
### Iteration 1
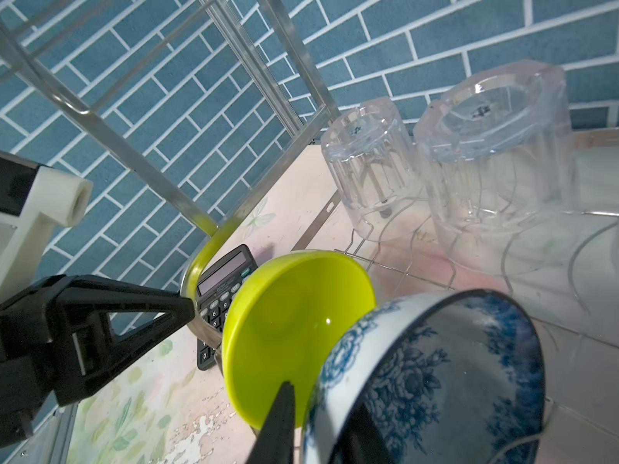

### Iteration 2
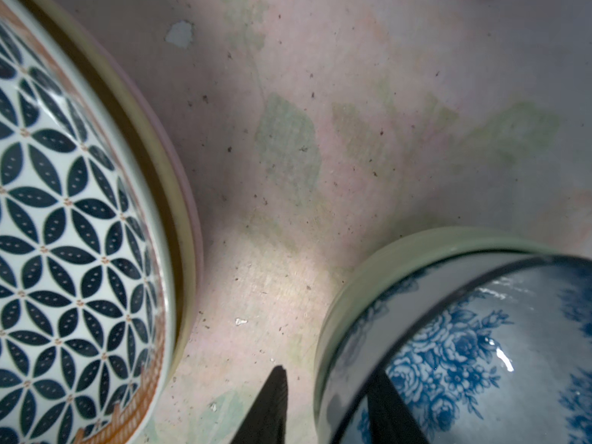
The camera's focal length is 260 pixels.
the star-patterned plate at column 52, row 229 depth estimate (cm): 12.2
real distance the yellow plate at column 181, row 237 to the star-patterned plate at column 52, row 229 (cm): 6.6
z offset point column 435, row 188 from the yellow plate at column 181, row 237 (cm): 3.3
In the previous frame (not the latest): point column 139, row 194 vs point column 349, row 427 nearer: point column 349, row 427
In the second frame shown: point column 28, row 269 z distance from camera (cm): 12.8
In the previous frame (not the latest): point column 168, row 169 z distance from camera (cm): 56.1
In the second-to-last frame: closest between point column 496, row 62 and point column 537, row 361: point column 537, row 361
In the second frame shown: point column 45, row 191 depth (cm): 11.7
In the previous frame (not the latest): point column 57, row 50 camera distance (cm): 44.5
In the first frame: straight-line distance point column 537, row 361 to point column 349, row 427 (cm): 10.0
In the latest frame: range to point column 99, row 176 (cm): 10.9
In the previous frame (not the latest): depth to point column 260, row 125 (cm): 64.7
